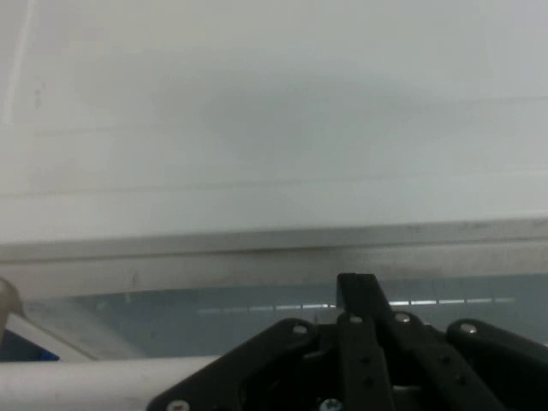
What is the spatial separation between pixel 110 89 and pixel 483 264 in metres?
0.184

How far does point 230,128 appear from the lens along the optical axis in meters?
0.227

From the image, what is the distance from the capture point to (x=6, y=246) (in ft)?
0.687

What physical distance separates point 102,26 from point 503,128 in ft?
0.640

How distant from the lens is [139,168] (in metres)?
0.220

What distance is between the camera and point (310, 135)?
22.2 cm

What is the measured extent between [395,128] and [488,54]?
0.192ft

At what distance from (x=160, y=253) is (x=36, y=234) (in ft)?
0.161

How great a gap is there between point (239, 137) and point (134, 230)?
5.9 cm

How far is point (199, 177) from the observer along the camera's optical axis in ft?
0.709

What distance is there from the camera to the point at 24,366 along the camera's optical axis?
0.195m

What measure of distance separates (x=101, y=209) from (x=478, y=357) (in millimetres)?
151

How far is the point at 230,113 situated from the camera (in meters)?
0.230

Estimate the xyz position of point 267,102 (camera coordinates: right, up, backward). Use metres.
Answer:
(-0.003, 0.046, -0.232)

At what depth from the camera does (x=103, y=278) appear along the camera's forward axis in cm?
22.7

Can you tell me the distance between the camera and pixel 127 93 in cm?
24.0

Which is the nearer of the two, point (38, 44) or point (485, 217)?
point (485, 217)

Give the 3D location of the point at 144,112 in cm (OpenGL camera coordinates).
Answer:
(-5.9, 4.2, -23.4)

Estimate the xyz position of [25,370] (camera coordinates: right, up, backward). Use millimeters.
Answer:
(-92, -61, -193)

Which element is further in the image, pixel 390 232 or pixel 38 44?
pixel 38 44
